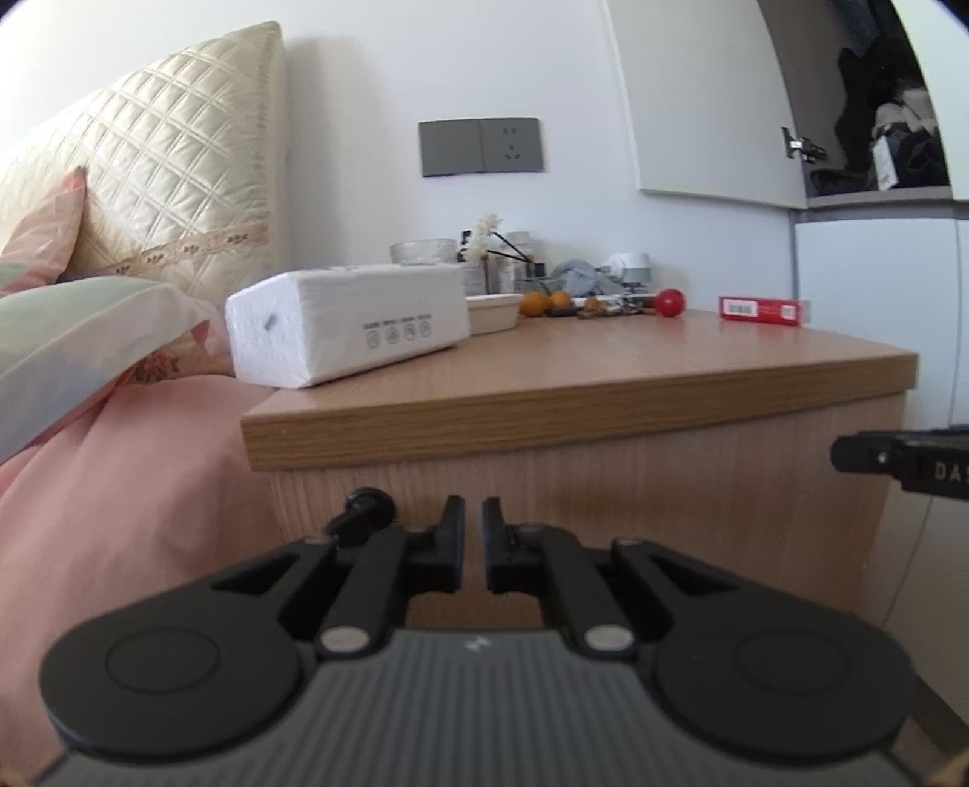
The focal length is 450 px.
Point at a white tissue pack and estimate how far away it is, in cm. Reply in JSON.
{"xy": [348, 323], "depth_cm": 22.3}
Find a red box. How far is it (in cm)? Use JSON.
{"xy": [763, 310], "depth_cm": 34.5}
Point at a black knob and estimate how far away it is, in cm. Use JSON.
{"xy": [366, 505], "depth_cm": 18.3}
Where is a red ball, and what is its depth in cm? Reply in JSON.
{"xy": [671, 302], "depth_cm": 41.4}
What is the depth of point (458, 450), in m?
0.182
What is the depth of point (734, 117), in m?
0.548
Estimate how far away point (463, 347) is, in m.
0.304
